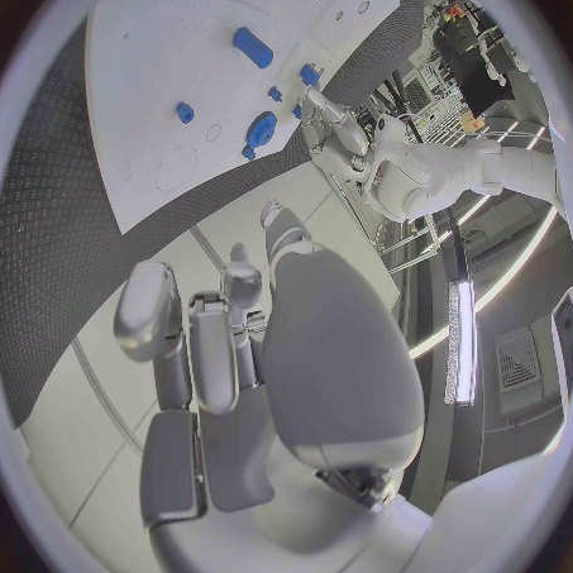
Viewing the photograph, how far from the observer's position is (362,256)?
116.8 cm

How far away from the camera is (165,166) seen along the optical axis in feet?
0.523

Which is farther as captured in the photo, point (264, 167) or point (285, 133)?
point (264, 167)

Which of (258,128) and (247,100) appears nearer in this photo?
(247,100)

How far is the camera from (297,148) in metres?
0.493

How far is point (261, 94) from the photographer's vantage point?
0.182 meters

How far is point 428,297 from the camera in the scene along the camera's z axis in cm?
209.4

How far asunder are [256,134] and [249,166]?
0.134 metres

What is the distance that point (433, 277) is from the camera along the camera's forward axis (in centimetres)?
211.0

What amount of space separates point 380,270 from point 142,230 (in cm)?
134.6

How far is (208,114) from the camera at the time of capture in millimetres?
150

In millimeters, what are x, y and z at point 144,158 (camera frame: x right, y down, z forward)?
(-151, -108, 124)

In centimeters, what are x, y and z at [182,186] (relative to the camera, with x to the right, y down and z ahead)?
(-16.5, -12.6, 22.4)

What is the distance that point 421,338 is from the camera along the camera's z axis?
198.2 centimetres

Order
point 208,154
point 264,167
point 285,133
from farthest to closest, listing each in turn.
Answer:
point 264,167 > point 285,133 > point 208,154

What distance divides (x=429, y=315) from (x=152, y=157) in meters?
2.973

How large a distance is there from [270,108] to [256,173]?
21.4 centimetres

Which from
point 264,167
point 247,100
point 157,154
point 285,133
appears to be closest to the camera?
point 157,154

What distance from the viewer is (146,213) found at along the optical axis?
0.190 m

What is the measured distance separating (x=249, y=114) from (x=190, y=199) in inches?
6.50

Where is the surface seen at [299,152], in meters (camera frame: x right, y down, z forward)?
(0.045, -0.381, 0.534)

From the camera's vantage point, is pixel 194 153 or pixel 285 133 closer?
pixel 194 153

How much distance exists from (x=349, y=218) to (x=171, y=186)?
1.159 metres
